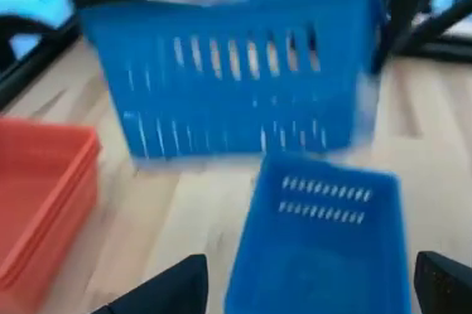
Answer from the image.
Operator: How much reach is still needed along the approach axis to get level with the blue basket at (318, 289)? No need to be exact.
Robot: Approx. 19 cm.
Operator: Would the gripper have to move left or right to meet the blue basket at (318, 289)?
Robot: Right.
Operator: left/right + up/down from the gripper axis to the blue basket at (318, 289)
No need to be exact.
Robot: 2 cm right and 12 cm down.
